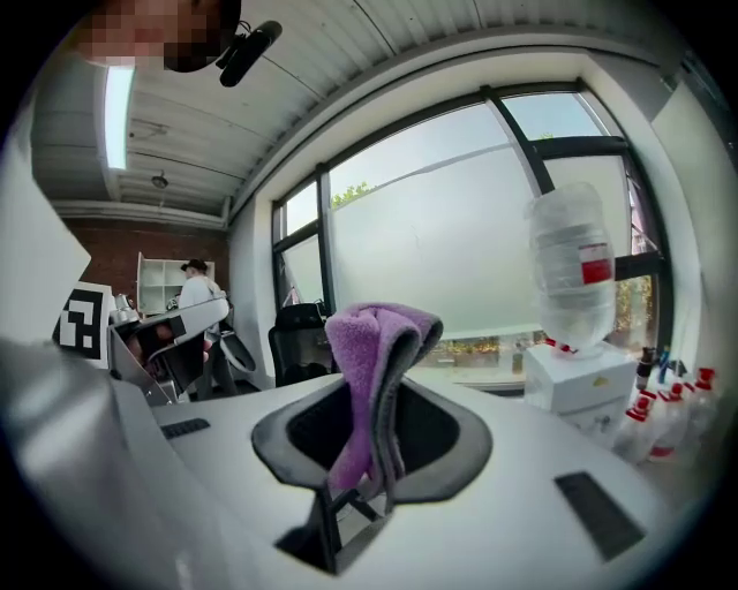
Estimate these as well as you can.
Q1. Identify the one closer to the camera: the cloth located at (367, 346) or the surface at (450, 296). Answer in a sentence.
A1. When the cloth located at (367, 346) and the surface at (450, 296) are compared by distance to the camera, the closer is the cloth located at (367, 346).

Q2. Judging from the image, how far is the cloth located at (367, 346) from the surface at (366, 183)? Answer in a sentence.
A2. The segment joining the cloth located at (367, 346) and the surface at (366, 183) has a length of 158.6 cm.

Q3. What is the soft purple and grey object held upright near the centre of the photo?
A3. It is a folded cloth.

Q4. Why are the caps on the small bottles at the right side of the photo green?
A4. The caps on those bottles are red, not green.

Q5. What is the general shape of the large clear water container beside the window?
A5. Roughly cylindrical

